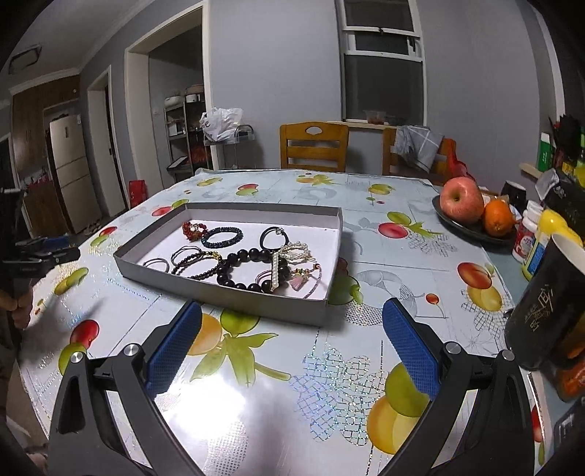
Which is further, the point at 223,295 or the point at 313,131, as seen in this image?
the point at 313,131

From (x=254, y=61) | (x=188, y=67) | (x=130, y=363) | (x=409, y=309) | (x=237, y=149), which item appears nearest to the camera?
(x=130, y=363)

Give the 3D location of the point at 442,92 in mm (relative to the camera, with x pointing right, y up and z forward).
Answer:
(915, 887, 896)

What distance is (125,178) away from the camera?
2124 mm

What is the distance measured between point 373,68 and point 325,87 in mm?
353

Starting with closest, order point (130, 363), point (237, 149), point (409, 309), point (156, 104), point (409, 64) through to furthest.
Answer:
point (130, 363), point (409, 309), point (409, 64), point (237, 149), point (156, 104)

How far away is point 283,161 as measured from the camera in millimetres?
1324

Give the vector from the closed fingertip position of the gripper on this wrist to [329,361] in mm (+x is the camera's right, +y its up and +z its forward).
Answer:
(32, -63, 36)

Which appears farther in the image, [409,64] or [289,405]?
[409,64]

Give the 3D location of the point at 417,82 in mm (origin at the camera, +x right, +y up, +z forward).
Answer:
(796, 983, 972)

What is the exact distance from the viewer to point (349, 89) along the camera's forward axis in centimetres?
115.4

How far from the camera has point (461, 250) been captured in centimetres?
28.4

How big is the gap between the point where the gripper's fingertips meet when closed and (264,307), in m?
0.076

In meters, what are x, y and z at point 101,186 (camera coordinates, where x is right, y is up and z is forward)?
(-2.782, 0.800, 2.381)

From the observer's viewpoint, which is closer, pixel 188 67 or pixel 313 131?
pixel 313 131

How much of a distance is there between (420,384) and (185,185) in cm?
74.1

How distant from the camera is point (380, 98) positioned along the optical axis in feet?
3.674

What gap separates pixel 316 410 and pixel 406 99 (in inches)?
60.57

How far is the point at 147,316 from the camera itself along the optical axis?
206mm

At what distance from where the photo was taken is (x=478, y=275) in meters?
0.228

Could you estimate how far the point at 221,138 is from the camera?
121.9cm

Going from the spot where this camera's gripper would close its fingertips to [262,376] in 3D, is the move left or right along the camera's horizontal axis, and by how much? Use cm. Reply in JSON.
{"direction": "left", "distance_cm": 2.3}

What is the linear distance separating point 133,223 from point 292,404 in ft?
1.637

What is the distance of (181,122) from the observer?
2167 millimetres

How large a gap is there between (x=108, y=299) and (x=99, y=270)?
0.101 m

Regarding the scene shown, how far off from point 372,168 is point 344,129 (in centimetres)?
32.9

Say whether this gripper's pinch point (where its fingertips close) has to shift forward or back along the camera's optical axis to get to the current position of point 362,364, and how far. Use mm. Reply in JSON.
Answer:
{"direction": "forward", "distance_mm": 29}
